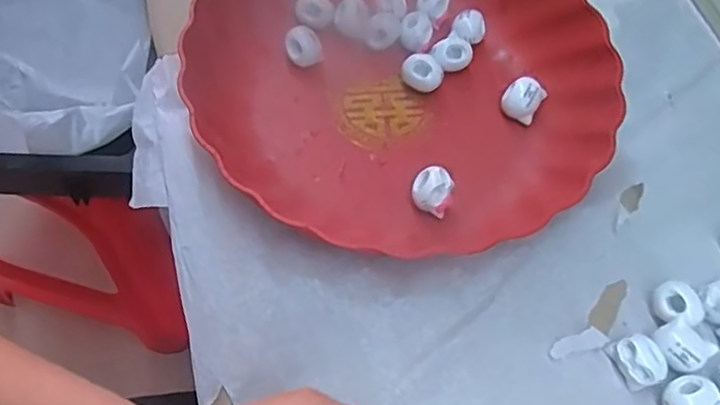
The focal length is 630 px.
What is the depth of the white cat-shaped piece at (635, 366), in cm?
31.7
